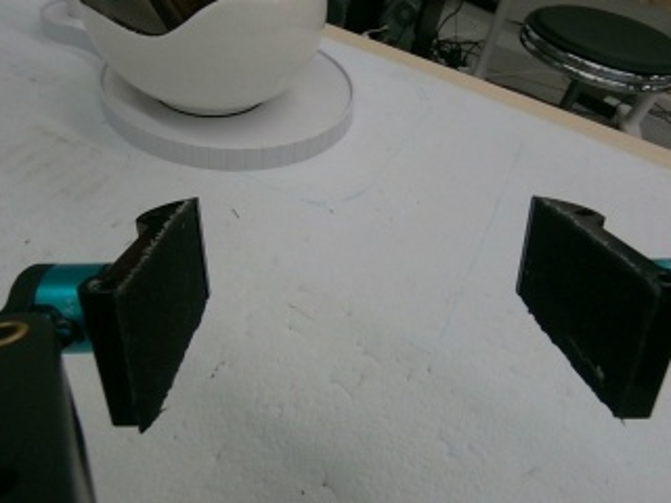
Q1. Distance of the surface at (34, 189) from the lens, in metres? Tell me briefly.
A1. Looking through the camera, the surface at (34, 189) is about 0.224 metres away.

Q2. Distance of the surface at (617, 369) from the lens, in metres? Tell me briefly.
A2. Looking through the camera, the surface at (617, 369) is about 0.084 metres away.

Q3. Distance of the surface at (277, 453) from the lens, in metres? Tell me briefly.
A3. Looking through the camera, the surface at (277, 453) is about 0.155 metres away.

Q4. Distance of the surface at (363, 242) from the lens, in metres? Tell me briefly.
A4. Looking through the camera, the surface at (363, 242) is about 0.234 metres away.

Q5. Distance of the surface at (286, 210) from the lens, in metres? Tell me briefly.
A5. Looking through the camera, the surface at (286, 210) is about 0.242 metres away.

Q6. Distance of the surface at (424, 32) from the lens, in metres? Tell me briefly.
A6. Looking through the camera, the surface at (424, 32) is about 1.623 metres away.

